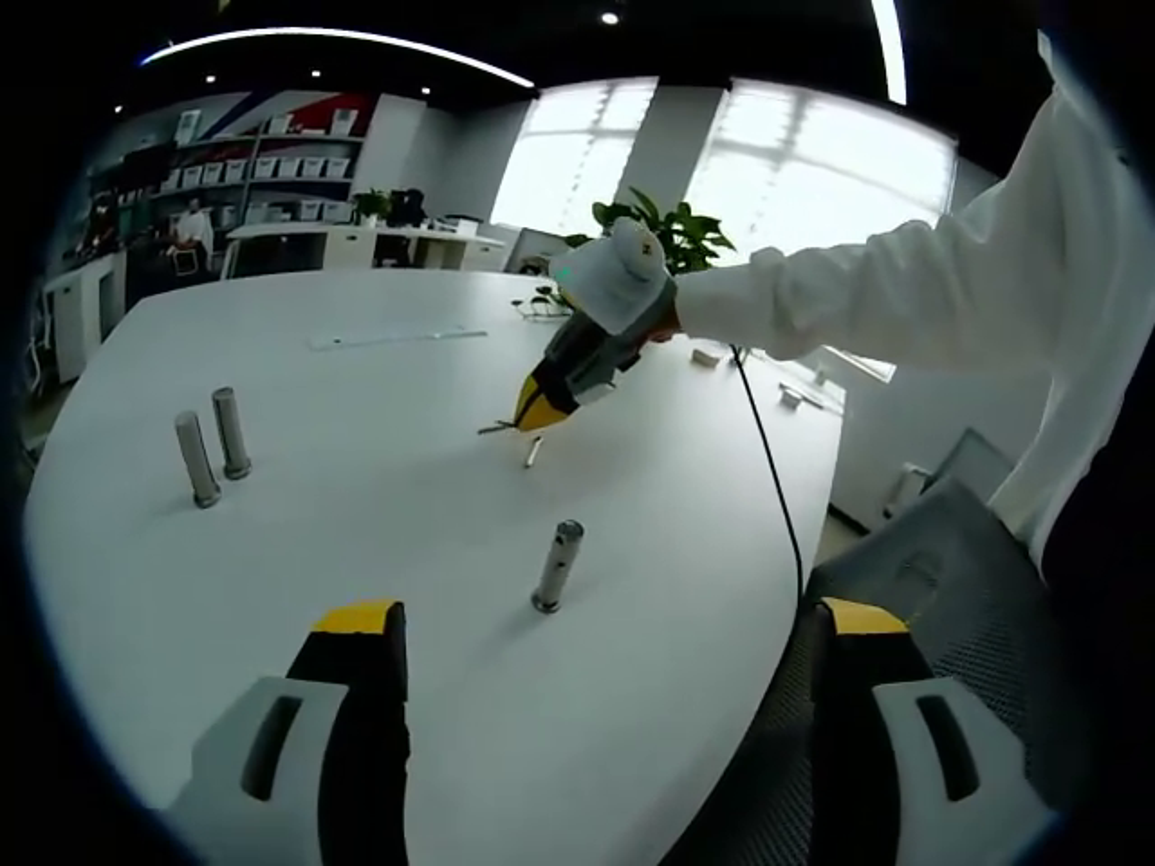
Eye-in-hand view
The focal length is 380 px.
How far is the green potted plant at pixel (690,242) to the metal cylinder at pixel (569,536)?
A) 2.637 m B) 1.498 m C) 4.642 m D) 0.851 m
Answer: D)
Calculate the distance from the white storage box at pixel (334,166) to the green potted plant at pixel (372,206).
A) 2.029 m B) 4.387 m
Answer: A)
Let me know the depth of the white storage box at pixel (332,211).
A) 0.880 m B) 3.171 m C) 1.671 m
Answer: B)
